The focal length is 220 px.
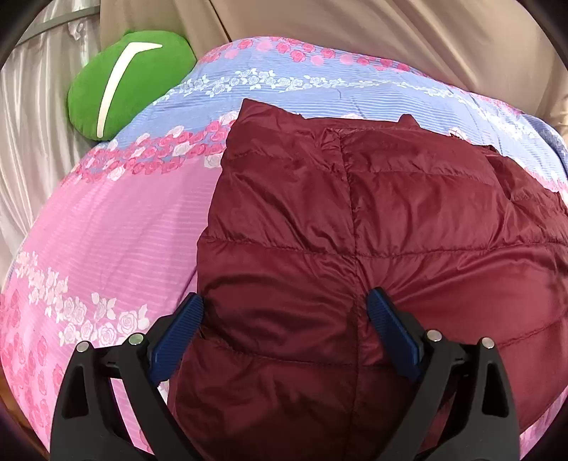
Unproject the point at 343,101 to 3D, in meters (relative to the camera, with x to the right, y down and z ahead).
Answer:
(0.106, -0.225, 0.318)

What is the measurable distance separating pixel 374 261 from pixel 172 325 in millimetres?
106

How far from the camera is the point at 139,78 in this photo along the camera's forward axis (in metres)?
0.33

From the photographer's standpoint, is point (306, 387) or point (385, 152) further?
point (385, 152)

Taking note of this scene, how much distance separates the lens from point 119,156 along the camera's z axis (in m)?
0.31

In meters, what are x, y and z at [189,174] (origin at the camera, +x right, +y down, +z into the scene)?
(-0.110, -0.067, 0.235)

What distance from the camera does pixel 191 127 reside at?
0.31 meters

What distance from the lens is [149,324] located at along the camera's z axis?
0.13m

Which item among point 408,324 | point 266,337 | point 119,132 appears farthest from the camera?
point 119,132

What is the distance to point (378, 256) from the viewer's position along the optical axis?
11.4 centimetres

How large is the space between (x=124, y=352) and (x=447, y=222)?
7.15 inches

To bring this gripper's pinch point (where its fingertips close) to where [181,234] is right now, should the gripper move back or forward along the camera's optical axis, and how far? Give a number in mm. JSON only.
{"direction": "forward", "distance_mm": 49}

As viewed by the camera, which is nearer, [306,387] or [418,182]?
[306,387]

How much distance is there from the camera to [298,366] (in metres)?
0.09

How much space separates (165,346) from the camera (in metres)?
0.07

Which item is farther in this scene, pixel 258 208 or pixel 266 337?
pixel 258 208

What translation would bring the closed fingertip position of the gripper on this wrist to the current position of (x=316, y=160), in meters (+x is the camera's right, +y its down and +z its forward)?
(0.025, -0.086, 0.019)

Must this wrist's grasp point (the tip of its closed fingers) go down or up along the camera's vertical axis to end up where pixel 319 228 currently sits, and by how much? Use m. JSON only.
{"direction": "up", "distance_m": 0.037}

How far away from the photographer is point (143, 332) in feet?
0.41

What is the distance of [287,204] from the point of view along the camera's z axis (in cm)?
12.7

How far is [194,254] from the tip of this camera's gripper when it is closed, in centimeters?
8.1

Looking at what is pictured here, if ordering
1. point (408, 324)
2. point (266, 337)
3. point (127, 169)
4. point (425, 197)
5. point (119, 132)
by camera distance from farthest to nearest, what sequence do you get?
point (119, 132) → point (127, 169) → point (425, 197) → point (266, 337) → point (408, 324)

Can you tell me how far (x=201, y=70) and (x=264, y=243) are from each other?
18.47 inches

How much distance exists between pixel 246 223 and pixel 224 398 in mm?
97

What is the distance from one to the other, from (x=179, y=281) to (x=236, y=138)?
12.0 cm

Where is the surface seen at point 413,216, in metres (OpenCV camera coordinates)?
(0.081, -0.009, 0.118)

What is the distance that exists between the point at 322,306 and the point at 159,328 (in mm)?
76
